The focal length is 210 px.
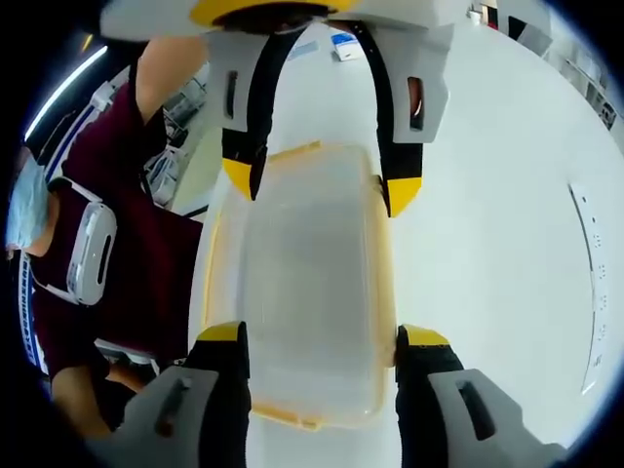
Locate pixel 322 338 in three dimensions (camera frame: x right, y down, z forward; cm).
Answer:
(-0.2, 9.5, 17.7)

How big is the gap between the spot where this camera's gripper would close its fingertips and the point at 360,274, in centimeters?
6.7

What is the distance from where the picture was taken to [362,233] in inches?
7.94

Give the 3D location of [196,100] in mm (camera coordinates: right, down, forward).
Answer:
(-2148, -2298, 2399)

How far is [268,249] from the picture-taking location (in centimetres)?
23.4

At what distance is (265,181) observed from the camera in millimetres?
279

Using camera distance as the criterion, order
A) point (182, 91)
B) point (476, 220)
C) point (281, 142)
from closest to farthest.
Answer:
point (476, 220), point (281, 142), point (182, 91)

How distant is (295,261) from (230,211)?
0.14m

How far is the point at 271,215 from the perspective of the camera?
9.87 inches

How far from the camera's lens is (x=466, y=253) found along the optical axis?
0.521ft

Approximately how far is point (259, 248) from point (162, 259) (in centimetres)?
27.9

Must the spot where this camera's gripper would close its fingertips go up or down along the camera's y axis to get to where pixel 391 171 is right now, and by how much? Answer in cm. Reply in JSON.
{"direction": "up", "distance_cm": 9.2}

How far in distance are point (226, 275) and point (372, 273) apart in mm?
181

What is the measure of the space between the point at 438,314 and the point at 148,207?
51.1cm

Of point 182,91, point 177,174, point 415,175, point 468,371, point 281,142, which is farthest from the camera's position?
point 182,91

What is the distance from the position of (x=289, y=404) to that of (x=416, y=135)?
0.25 metres

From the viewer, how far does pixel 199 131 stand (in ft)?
6.97

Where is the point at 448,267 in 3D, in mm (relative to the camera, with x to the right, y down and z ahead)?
(112, 28, 161)

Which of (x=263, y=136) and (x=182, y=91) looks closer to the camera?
(x=263, y=136)

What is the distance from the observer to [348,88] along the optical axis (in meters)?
0.31

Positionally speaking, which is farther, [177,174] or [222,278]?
[177,174]

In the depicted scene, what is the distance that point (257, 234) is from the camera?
248 mm

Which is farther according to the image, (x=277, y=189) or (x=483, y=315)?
(x=277, y=189)

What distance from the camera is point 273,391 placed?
0.17m

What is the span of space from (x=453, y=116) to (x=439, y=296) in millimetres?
250

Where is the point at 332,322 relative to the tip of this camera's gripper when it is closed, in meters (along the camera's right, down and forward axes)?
(-0.003, 0.023, 0.051)

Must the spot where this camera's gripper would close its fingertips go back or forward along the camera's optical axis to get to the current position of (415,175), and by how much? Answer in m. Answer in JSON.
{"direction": "back", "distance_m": 0.023}
